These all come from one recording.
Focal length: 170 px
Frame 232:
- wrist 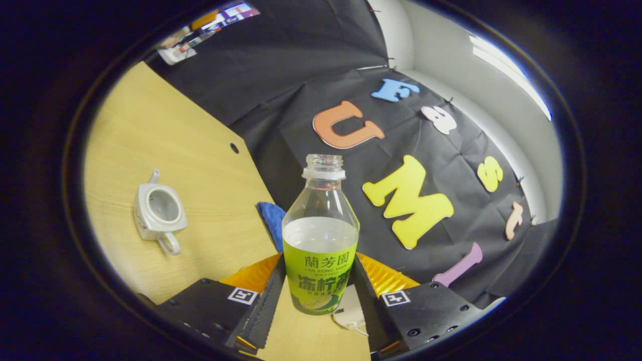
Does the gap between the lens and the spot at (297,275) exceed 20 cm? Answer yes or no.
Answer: no
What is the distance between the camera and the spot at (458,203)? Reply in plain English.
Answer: Roughly 53.8 cm.
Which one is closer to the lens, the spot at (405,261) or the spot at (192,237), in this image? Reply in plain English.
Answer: The spot at (192,237) is nearer the lens.
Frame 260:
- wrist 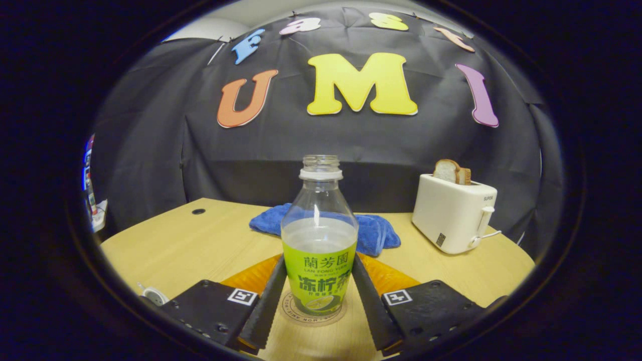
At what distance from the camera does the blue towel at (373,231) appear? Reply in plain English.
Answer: About 31.7 cm.
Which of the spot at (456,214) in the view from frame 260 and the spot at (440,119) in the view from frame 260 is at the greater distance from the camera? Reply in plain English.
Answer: That's the spot at (440,119) in the view from frame 260.
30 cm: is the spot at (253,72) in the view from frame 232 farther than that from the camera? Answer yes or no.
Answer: yes
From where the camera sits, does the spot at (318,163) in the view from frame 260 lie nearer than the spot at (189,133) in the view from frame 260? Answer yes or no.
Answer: yes
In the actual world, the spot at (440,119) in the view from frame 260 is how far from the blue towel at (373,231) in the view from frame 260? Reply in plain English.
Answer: Roughly 42.2 cm.
